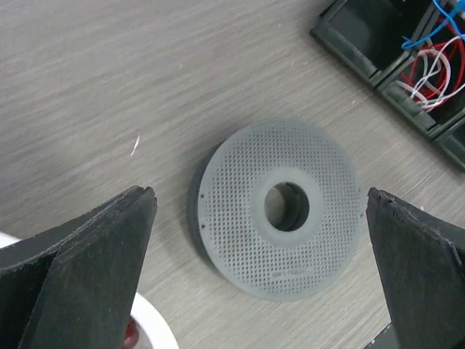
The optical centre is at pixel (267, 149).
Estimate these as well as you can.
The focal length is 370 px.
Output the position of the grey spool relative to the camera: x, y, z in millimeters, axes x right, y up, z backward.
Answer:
[21, -119, -393]
